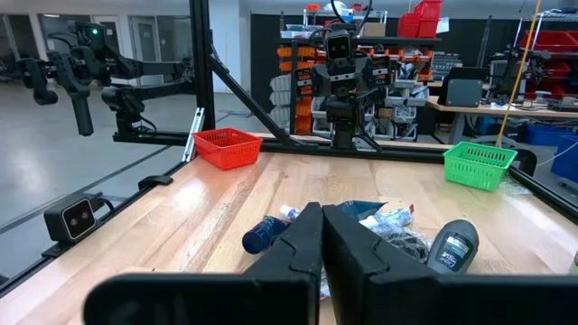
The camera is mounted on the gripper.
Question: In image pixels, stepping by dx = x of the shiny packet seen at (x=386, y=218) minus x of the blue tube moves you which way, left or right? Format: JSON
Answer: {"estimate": "right"}

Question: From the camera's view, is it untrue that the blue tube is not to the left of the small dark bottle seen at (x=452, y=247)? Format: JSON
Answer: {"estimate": "yes"}

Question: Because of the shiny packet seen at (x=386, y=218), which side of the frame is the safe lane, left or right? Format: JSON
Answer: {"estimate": "left"}

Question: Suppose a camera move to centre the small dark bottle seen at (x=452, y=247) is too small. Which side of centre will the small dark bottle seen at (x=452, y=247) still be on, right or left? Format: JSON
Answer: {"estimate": "right"}

